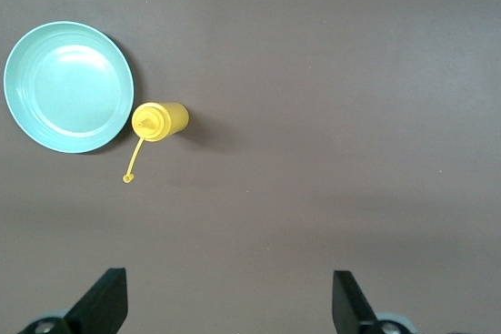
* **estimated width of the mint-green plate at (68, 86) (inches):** 7.8
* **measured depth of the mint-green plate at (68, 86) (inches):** 21.7
